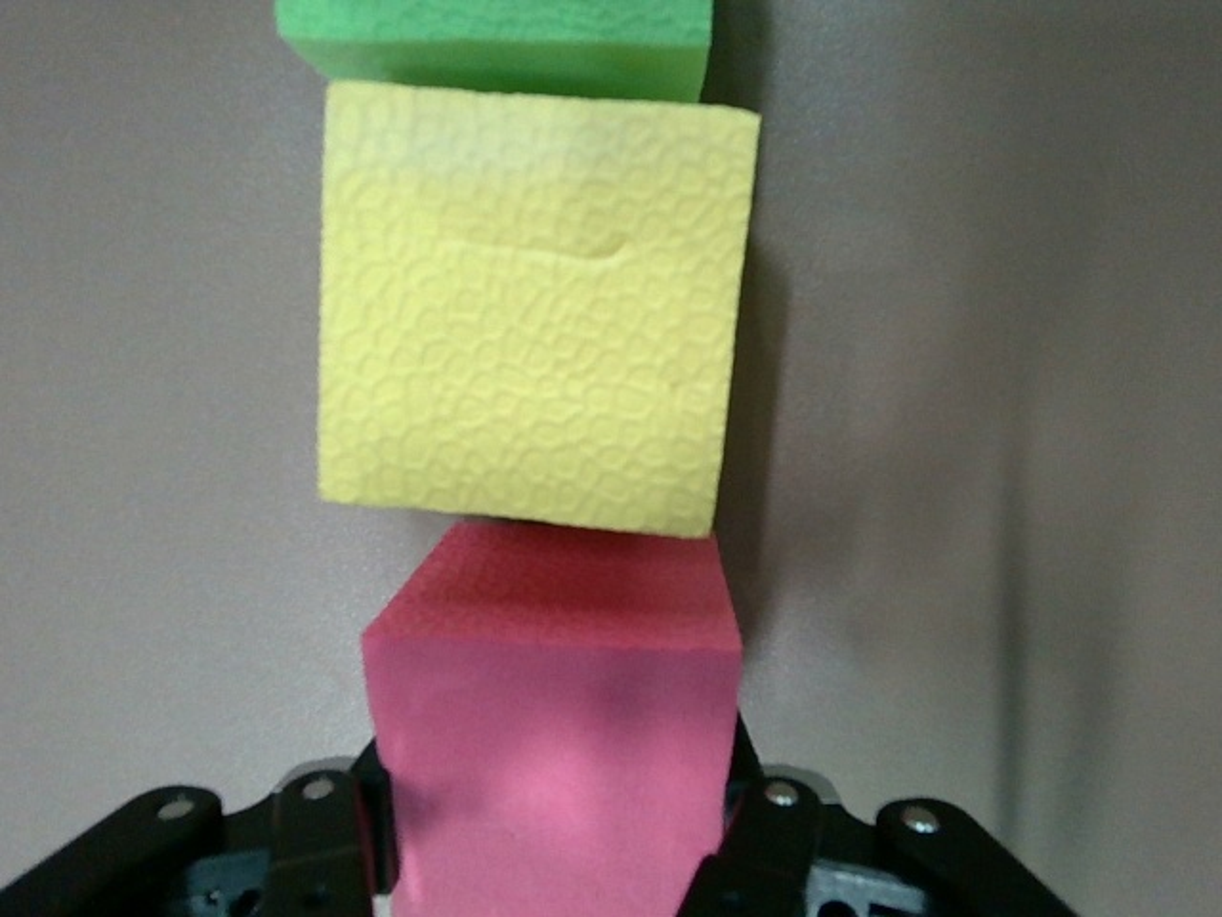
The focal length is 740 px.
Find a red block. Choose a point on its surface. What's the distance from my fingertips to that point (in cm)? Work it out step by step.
Where the fingertips would meet: at (570, 746), depth: about 16.4 cm
Red block: at (554, 669), depth: about 11.2 cm
Ahead = object depth - fingertip depth = 11.2 - 16.4 = -5.2 cm
Right of the fingertips: about 0.1 cm
Down from the fingertips: about -3.1 cm
Straight-line distance = sqrt(ahead^2 + right^2 + down^2) = sqrt((-5.2)^2 + 0.1^2 + (-3.1)^2) = 6.1 cm
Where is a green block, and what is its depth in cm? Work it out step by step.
Location: (600, 48)
Edges: (296, 50), (707, 50)
Size in pixels = 707 - 296 = 411 px
True size: about 5.8 cm
Distance from the camera = focal length * true size / size in pixels = 740 * 5.8 / 411 = 10.4 cm
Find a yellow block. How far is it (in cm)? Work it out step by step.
Location: (531, 253)
Edges: (506, 517), (544, 99)
Size in pixels = sqrt((544 - 506)^2 + (517 - 99)^2) = 420 px
True size: about 6.0 cm
Distance from the camera = focal length * true size / size in pixels = 740 * 6.0 / 420 = 10.6 cm
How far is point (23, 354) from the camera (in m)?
0.167
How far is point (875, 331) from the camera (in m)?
0.163
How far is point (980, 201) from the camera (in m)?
0.158
